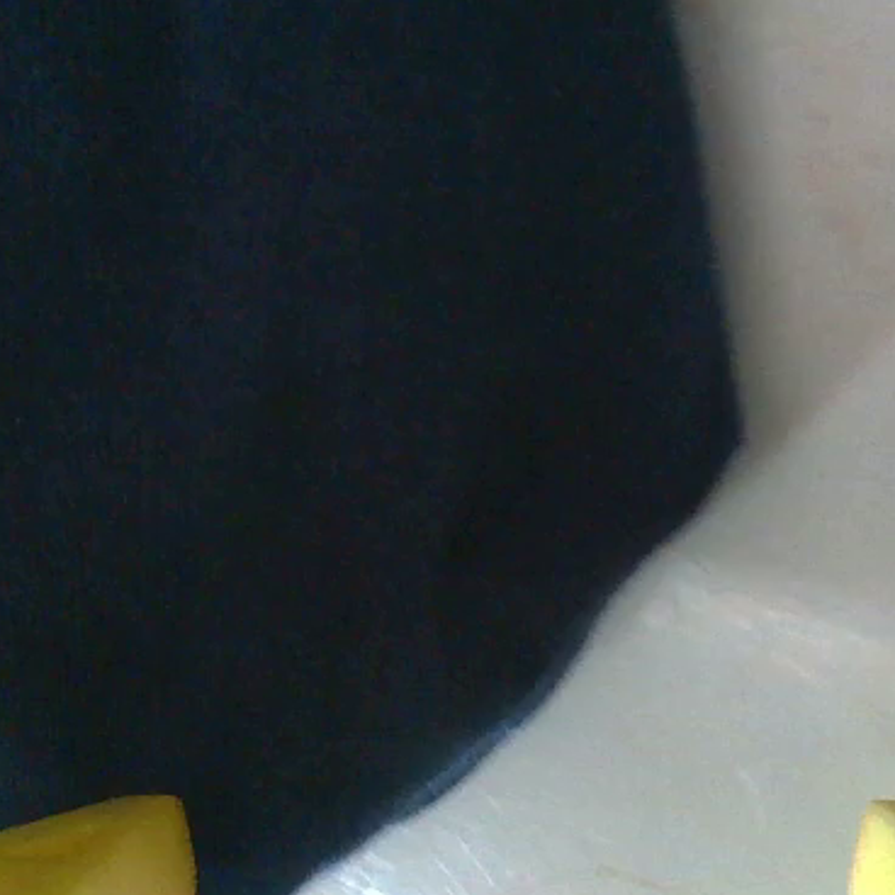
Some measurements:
Measured from the camera, the navy cloth at column 232, row 346 is 0.120m away.
The alignment correction needed for the navy cloth at column 232, row 346 in the gripper frame is 0.037m left and 0.036m up.
